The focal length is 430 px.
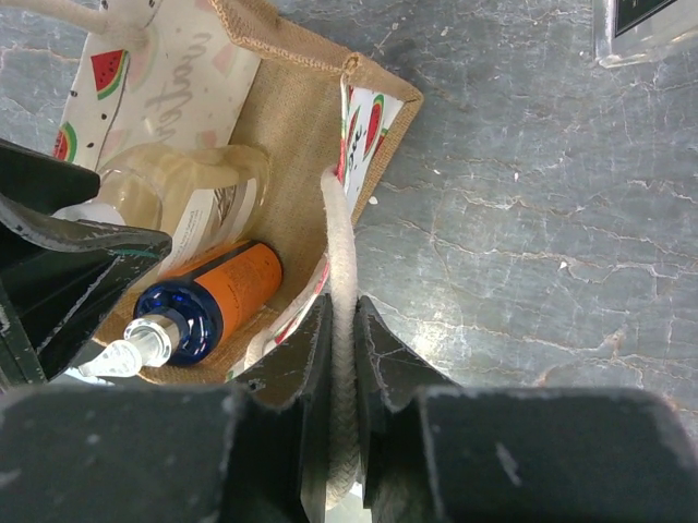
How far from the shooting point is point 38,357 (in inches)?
5.81

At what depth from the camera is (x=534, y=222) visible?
32.8 cm

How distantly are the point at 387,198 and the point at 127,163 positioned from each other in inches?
7.54

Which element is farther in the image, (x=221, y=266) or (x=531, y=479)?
(x=221, y=266)

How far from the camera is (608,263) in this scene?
1.064ft

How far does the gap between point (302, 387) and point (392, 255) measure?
0.941 ft

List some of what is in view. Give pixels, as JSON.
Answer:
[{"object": "cream rope handle", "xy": [339, 240]}]

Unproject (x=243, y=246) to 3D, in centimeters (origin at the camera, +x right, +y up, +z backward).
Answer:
(-8.4, 1.3, -34.2)

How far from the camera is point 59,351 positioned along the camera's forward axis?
15.9 centimetres

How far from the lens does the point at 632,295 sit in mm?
327

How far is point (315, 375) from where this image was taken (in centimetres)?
8.2

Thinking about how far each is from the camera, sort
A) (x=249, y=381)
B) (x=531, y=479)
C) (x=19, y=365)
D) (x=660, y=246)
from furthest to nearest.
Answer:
1. (x=660, y=246)
2. (x=19, y=365)
3. (x=249, y=381)
4. (x=531, y=479)

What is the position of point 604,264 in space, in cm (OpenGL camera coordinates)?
(19.7, -0.1, -32.5)

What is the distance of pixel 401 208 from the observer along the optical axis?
0.345 metres

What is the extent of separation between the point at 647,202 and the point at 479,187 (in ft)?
0.394

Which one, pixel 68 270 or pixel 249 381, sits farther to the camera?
pixel 68 270

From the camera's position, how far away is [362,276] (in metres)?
0.366

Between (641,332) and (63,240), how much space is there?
383 millimetres
